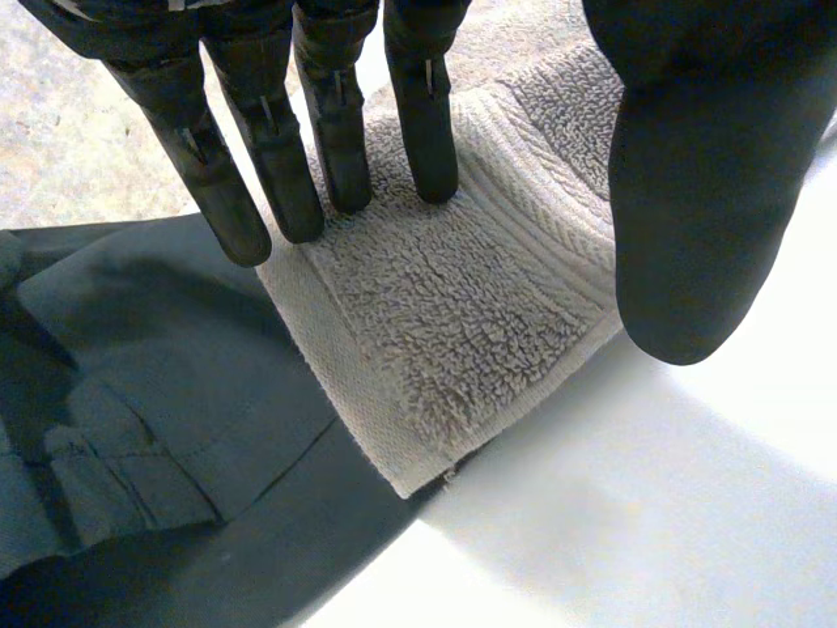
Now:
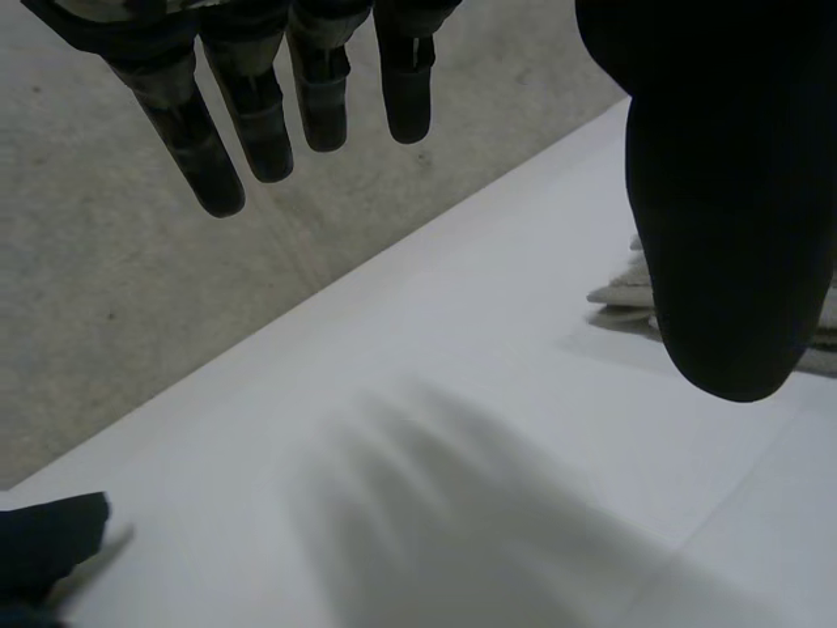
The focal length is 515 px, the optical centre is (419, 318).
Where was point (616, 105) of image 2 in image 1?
out of view
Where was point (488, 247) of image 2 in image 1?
out of view
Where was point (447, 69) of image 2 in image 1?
out of view
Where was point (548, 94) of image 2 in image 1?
out of view
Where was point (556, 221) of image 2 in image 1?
out of view
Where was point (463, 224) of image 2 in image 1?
out of view
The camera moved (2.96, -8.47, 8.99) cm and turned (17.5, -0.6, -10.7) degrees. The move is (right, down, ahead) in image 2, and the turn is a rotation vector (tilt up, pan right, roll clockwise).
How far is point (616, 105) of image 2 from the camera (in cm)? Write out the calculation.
Same point in image 1: out of view, so can't triangulate
Estimated depth ≈ 81.7 cm
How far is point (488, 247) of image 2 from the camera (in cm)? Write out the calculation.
Same point in image 1: out of view, so can't triangulate
Estimated depth ≈ 47.0 cm
